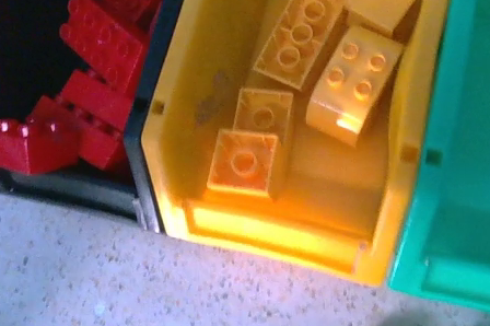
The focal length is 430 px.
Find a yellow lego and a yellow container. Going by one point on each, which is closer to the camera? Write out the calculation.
Yellow lego: at (360, 67), depth: about 22.3 cm
Yellow container: at (353, 198), depth: about 25.0 cm
Depths: 22.3 < 25.0
Closer to the camera: yellow lego
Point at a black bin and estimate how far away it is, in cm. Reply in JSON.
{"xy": [10, 58], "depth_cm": 24.4}
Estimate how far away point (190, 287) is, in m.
0.263
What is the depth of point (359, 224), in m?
0.246
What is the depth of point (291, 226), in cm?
21.2
